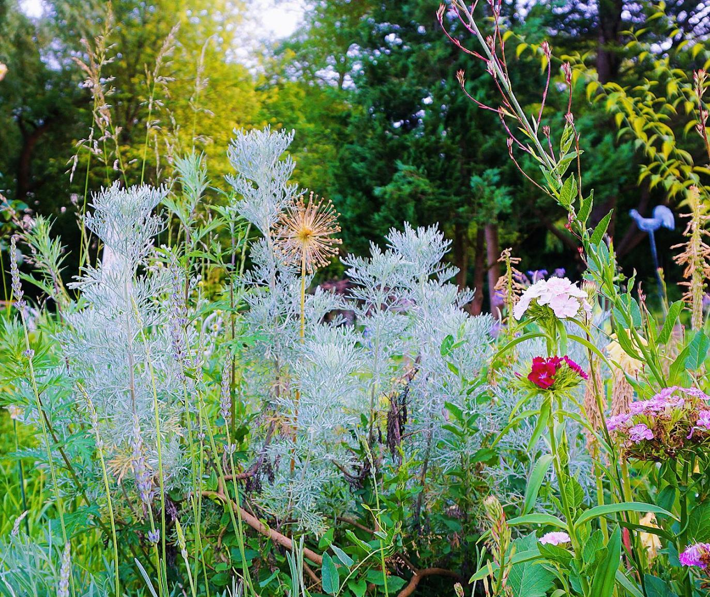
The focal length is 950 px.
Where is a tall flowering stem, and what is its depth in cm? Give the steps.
Location: (33, 378)
Edge pixels: (12, 238), (65, 542)
Apparent span = sqrt((65 - 12)^2 + (542 - 238)^2) = 309 px
Physical span: about 45.4 cm
Distance = focal length * physical span / apparent span = 950 * 45.4 / 309 = 139.6 cm
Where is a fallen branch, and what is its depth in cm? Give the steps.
Location: (263, 526)
Edge pixels: (204, 491), (321, 564)
Apparent span = sqrt((321 - 204)^2 + (564 - 491)^2) = 138 px
Physical span: about 23.2 cm
Distance = focal length * physical span / apparent span = 950 * 23.2 / 138 = 159.7 cm
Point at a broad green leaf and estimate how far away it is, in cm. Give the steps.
Location: (620, 508)
Edge pixels: (579, 515), (674, 515)
Apparent span = 674 - 579 = 95 px
Physical span: about 12.2 cm
Distance = focal length * physical span / apparent span = 950 * 12.2 / 95 = 122.0 cm
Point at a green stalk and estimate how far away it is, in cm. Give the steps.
Location: (158, 435)
Edge pixels: (133, 297), (167, 587)
Apparent span = sqrt((167 - 133)^2 + (587 - 297)^2) = 292 px
Physical span: about 39.1 cm
Distance = focal length * physical span / apparent span = 950 * 39.1 / 292 = 127.2 cm
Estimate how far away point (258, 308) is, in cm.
176.7
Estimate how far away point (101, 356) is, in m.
1.606
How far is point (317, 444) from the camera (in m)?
1.644
